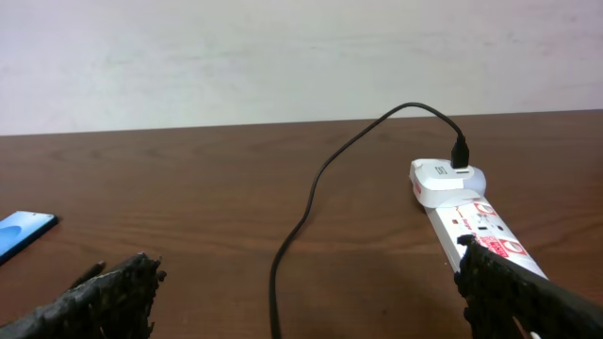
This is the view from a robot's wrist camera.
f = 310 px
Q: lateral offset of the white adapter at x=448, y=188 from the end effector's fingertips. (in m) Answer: right: 0.156 m
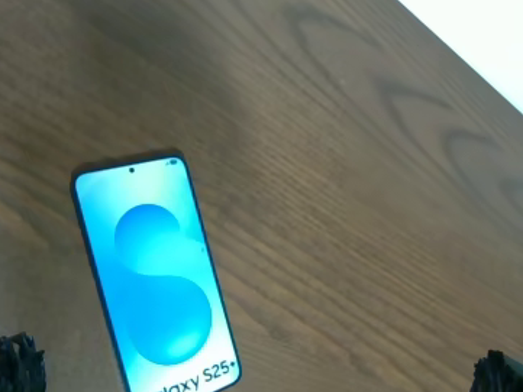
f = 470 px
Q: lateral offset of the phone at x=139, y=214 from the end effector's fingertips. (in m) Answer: left: 0.073 m
